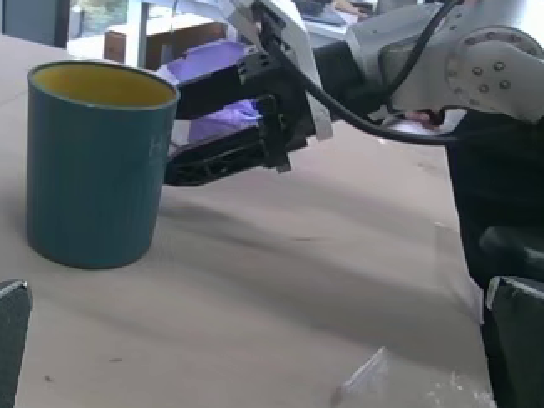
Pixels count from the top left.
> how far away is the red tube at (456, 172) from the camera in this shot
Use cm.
No red tube in view
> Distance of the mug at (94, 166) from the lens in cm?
30.8 centimetres
